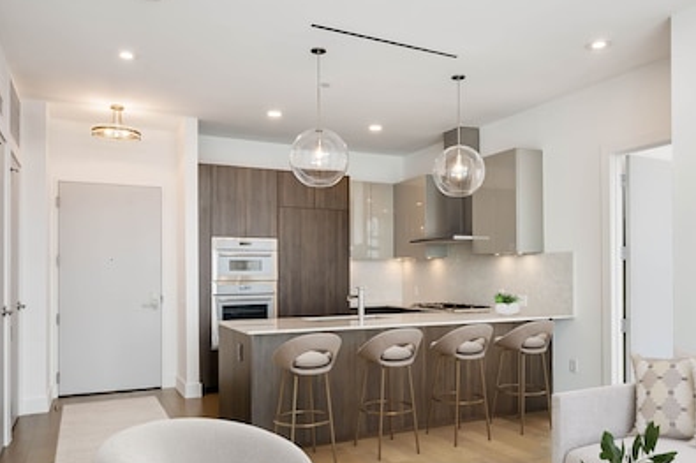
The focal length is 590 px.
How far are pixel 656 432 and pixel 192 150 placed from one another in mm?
5420

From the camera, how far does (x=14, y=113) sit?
506 centimetres

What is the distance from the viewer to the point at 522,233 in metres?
5.58

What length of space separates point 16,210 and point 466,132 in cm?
444

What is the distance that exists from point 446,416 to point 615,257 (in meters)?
1.95

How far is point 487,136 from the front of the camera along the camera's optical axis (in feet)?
21.5

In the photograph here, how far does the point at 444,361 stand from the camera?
493cm

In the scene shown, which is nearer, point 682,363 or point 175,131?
point 682,363

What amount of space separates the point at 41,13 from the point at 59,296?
133 inches

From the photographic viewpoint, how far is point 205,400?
6.04 metres

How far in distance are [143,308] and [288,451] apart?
452cm

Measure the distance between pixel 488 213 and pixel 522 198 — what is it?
0.50 metres

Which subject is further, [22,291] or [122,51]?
[22,291]

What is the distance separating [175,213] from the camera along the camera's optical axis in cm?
669

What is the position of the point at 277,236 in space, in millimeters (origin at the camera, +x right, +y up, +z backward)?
(-802, -70, -6875)

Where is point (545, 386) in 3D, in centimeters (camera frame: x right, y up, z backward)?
(181, -142, -531)

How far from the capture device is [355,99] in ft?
18.3

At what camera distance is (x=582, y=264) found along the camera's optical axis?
519cm

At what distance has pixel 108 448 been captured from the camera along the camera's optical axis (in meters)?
2.26

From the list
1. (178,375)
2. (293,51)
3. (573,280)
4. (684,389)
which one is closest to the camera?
(684,389)

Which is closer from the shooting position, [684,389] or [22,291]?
[684,389]

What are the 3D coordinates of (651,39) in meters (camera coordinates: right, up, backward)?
(2.08, 1.31, -4.07)

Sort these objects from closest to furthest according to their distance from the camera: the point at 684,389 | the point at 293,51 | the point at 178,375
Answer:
the point at 684,389
the point at 293,51
the point at 178,375
